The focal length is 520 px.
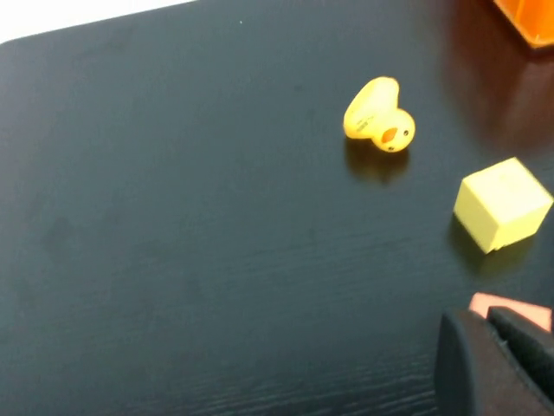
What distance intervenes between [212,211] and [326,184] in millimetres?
84

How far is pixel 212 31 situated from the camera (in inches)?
19.42

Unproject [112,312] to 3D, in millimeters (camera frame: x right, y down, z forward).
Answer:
(-103, 62, 334)

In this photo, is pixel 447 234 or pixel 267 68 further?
pixel 267 68

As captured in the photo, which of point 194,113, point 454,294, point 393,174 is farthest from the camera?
point 194,113

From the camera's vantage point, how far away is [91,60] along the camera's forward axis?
491mm

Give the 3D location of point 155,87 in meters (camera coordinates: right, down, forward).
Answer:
(-0.103, -0.111, 0.456)

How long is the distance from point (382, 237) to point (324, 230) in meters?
0.04

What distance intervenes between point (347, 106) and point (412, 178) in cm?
8.7

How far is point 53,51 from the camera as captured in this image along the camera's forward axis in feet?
1.66

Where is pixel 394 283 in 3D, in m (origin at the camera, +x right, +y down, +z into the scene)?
(0.073, 0.042, 0.320)

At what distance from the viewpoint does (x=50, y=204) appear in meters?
0.39

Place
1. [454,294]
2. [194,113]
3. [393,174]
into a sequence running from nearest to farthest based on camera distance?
[454,294], [393,174], [194,113]

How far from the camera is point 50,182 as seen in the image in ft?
1.33

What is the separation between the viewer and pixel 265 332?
0.31 metres

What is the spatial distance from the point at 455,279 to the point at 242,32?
302 mm

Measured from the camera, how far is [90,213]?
1.259ft

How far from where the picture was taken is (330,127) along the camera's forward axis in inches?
15.88

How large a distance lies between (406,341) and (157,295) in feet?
0.51

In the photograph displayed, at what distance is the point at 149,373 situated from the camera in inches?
12.10

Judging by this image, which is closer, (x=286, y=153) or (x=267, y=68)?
(x=286, y=153)

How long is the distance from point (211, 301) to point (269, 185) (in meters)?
0.10

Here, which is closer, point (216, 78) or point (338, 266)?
point (338, 266)
